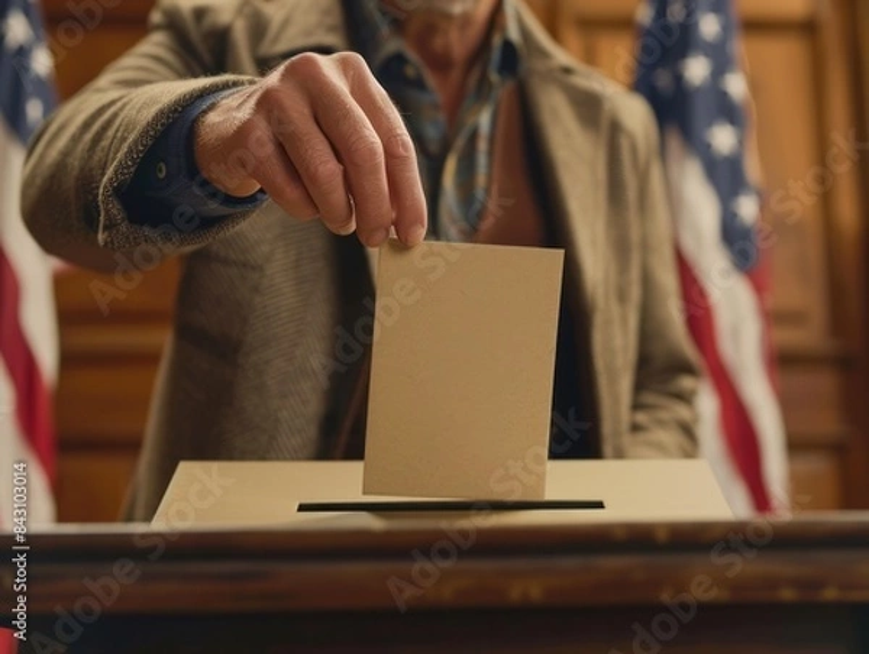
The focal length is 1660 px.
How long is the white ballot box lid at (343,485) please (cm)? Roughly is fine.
32 cm

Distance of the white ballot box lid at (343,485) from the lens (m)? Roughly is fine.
0.98 m

